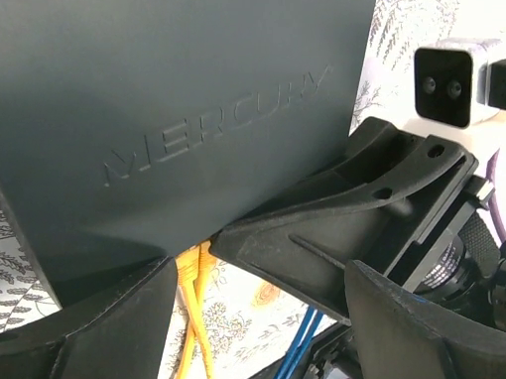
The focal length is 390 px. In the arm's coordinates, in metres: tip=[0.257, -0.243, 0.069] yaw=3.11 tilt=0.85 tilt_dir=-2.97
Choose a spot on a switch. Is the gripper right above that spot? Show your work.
Switch: pixel (152, 98)
Going straight down, the gripper lands at: (218, 240)
Gap right in the image ≈ -0.017 m
Gap up in the image ≈ 0.065 m
Image right, in the arm's axes = (cos(yaw), sin(yaw)) = (cos(3.11), sin(3.11)) = (-1.000, 0.032)
Image up, in the arm's axes = (-sin(yaw), cos(yaw)) = (-0.032, -1.000)
Move = gap right × image right + gap up × image up = -0.017 × (-1.000, 0.032) + 0.065 × (-0.032, -1.000) = (0.015, -0.066) m
New position = tip + move = (0.257, -0.243) + (0.015, -0.066) = (0.272, -0.309) m
Length of the move = √(0.015² + (-0.066)²) = 0.068 m
Lined up (within 0.02 m)? 0.068 ≥ 0.02, so no
